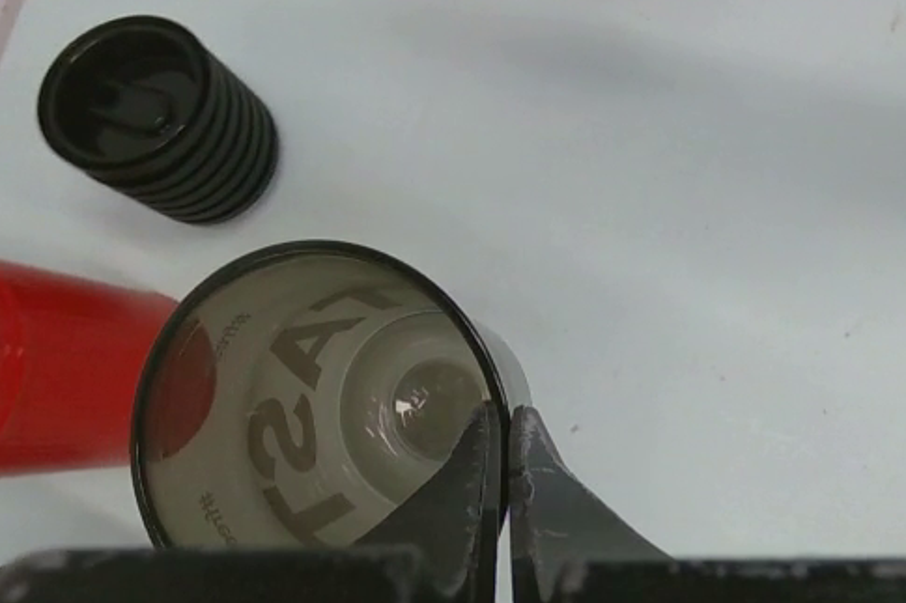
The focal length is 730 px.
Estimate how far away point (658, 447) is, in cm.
37.4
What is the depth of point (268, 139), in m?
0.42
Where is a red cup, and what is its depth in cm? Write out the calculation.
Pixel: (62, 348)
Endpoints: (37, 471), (49, 271)
Apparent span = √((49 - 37)² + (471 - 271)²) = 200 px
Physical span ≈ 9.5 cm
Distance = focal length · physical span / apparent span = 730 · 9.5 / 200 = 34.7 cm
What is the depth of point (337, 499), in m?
0.21
